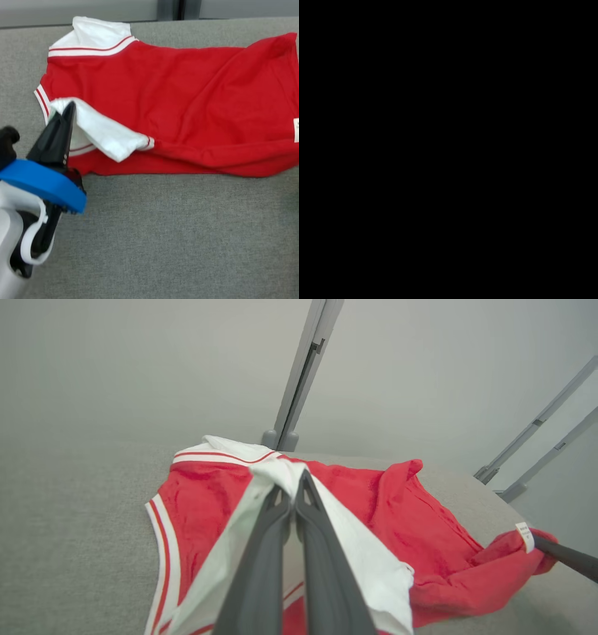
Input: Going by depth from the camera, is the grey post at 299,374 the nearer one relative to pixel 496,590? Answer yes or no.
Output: no
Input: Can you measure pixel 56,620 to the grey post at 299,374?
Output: approx. 22.7 in
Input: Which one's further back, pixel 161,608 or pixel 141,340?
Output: pixel 141,340
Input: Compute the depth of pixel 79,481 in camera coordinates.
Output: approx. 9.1 in
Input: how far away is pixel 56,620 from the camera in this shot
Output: approx. 5.5 in
